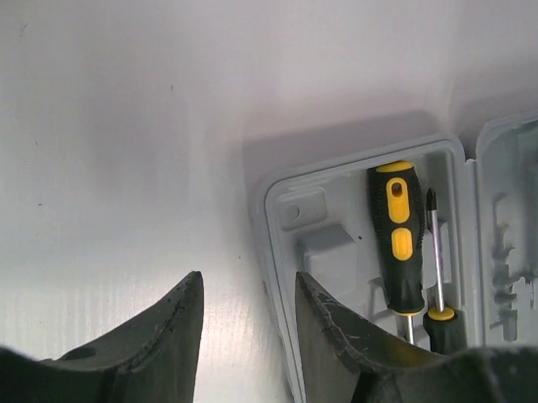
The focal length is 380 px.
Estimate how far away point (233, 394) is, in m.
0.21
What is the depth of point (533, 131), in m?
0.23
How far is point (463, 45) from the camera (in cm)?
21.5
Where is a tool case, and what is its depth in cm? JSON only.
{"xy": [499, 194], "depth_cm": 23.2}
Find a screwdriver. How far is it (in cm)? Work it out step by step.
Position in the image: (394, 195)
Opposite edges: (390, 164), (413, 316)
Span in the image = √((413 - 390)² + (316 - 164)²) = 154 px
Physical span ≈ 8.4 cm
Distance = focal length × physical span / span in the image = 380 × 8.4 / 154 = 20.7 cm
